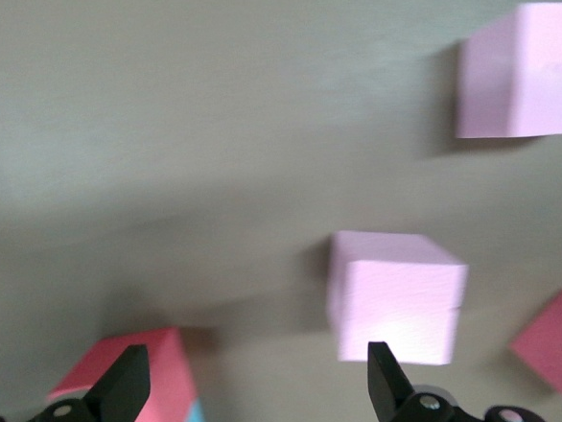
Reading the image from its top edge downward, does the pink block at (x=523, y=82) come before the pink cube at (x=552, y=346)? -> Yes
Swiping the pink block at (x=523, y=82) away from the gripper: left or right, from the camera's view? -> Right
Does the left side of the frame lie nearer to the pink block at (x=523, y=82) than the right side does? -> No
